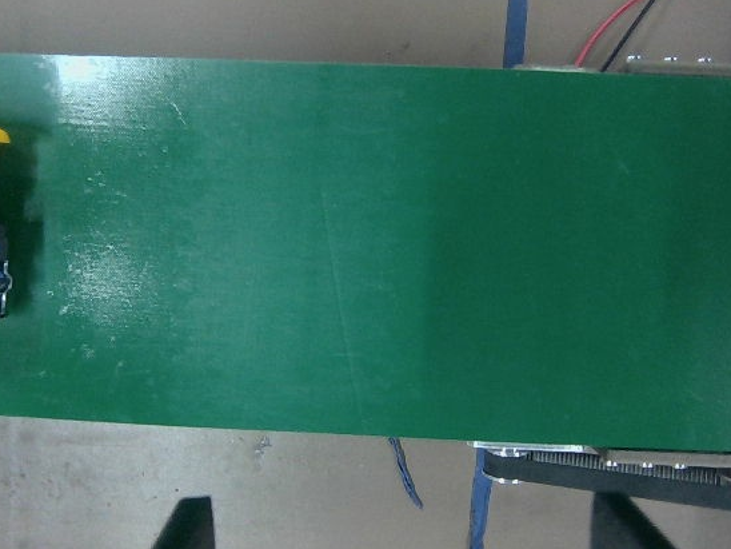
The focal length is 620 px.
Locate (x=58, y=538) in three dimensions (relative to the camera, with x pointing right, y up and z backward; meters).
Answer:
(-0.167, -0.144, -0.331)

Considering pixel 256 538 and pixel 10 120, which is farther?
pixel 256 538

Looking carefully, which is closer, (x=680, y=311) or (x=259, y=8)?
(x=680, y=311)

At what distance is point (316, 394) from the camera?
25.7 centimetres

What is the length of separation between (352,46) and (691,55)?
17.3 centimetres

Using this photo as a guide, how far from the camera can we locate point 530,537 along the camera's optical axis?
1.081 ft

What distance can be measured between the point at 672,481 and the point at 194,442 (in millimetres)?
231

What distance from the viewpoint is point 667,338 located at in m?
0.256

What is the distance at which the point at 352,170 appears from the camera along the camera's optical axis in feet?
0.836

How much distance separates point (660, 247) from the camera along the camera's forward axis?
255 mm

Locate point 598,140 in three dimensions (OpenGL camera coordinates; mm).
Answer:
(94, 54, -253)

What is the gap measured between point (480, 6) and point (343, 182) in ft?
0.449

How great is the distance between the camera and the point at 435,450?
328 mm

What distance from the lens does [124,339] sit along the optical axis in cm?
25.8

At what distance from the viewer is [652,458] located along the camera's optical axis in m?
0.251

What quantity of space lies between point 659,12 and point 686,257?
0.143 meters

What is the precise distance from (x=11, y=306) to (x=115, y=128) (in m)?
0.087

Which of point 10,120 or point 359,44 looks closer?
point 10,120

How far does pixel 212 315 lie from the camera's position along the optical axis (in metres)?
0.258

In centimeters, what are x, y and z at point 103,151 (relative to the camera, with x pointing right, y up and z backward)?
(-10.9, 5.1, -25.6)

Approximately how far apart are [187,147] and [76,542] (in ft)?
0.747
